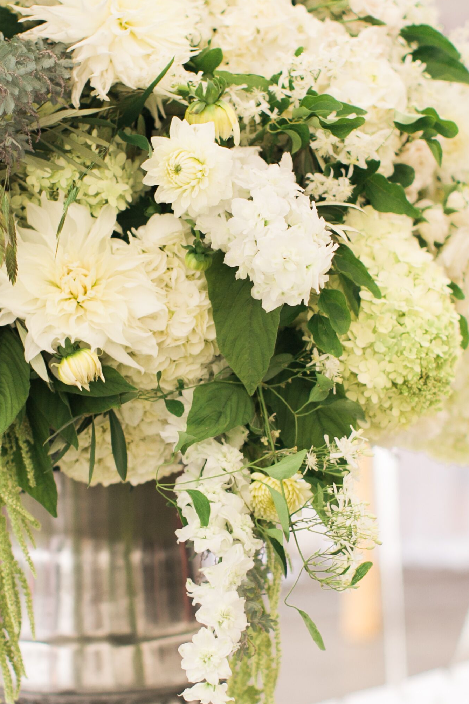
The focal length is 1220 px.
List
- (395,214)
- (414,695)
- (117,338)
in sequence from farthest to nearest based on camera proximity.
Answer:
(414,695) > (395,214) > (117,338)

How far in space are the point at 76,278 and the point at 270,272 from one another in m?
0.13

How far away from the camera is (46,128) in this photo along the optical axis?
871 mm

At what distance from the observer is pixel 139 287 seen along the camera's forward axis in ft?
2.71

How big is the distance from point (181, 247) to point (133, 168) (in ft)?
0.24

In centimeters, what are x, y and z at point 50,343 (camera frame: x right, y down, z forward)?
(-12, -1, 80)

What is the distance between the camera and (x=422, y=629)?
4.61 metres

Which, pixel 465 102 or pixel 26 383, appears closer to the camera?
pixel 26 383

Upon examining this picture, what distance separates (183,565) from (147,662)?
0.09 meters

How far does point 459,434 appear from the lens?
109 cm

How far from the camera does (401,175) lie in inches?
39.0

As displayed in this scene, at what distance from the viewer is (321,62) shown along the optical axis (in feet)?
3.00

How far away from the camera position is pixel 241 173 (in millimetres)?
837

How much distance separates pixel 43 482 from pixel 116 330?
138 mm

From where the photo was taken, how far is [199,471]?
2.80 ft

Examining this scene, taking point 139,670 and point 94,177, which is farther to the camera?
point 139,670

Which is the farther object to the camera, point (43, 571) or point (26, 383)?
point (43, 571)

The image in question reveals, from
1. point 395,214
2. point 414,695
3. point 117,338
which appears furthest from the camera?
point 414,695

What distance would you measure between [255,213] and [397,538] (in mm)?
1884

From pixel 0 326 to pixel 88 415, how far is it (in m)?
0.09

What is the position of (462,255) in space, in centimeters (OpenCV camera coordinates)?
(19, -8, 102)

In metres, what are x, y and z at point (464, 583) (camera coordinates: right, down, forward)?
(1.00, 1.00, 5.33)

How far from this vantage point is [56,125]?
875 mm
